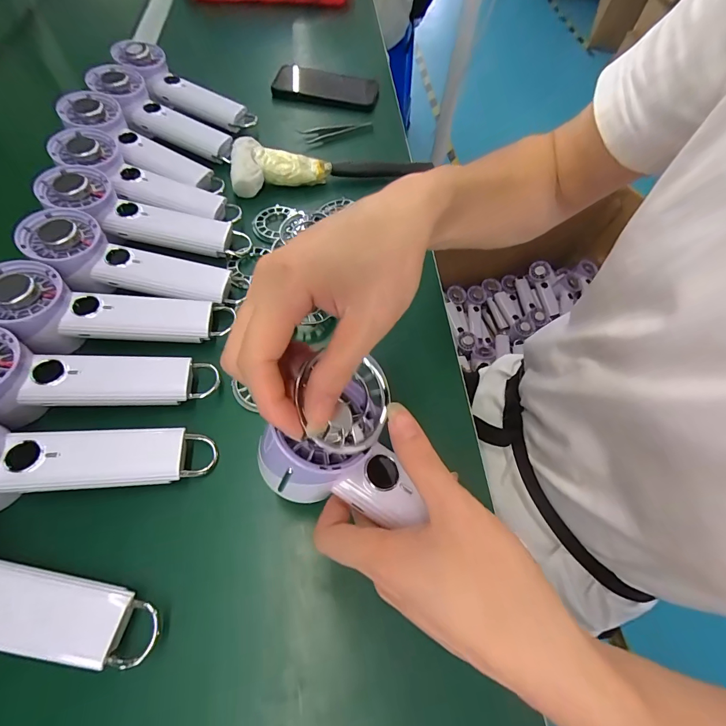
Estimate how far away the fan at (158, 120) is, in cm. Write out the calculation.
Edge pixels: (90, 69), (224, 161)
Actual size ≈ 20.6 cm
Size in pixels = √((224 - 90)² + (161 - 69)²) = 163 px
Focal length ≈ 370 px
Depth = focal length × actual size / size in pixels = 370 × 20.6 / 163 = 46.8 cm
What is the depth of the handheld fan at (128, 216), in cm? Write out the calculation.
Edge pixels: (37, 176), (240, 255)
Actual size ≈ 22.5 cm
Size in pixels = √((240 - 37)² + (255 - 176)²) = 218 px
Depth = focal length × actual size / size in pixels = 370 × 22.5 / 218 = 38.2 cm
